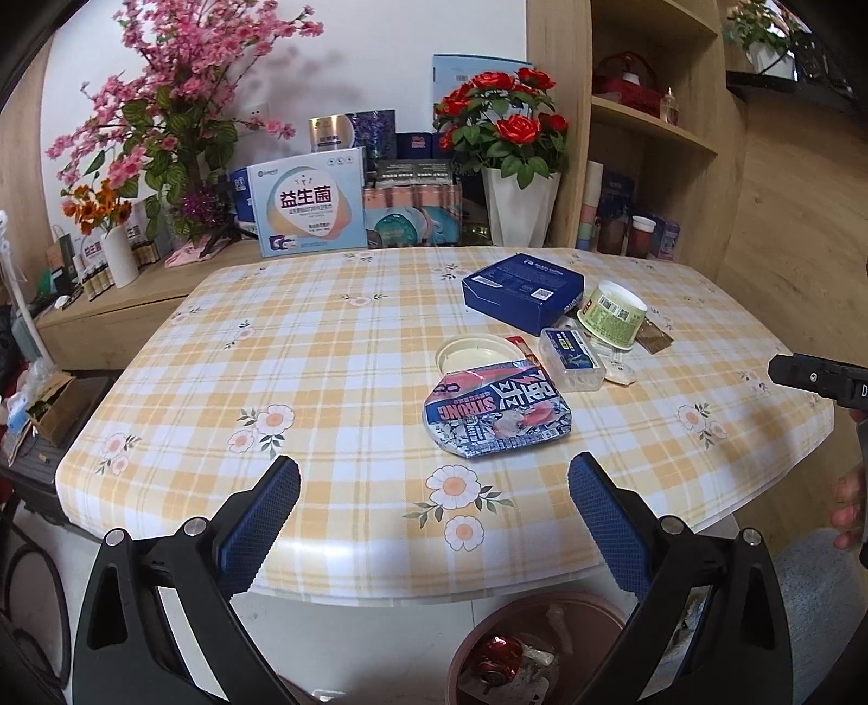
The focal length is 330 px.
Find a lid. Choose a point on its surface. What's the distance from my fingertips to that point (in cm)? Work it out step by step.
Where the fingertips would meet: at (431, 447), depth ≈ 13.1 cm
Lid: at (474, 351), depth ≈ 36.6 cm
Forward = object depth − fingertip depth = 36.6 − 13.1 = 23.5 cm
Right of the fingertips ≈ 4.8 cm
Down from the fingertips ≈ -4.5 cm
Straight-line distance = √(forward² + right² + down²) = √(23.5² + 4.8² + (-4.5)²) = 24.4 cm
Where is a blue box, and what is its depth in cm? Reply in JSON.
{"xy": [525, 292], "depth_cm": 40.1}
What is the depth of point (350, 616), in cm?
50.7
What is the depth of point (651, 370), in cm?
34.0
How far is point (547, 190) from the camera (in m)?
0.606
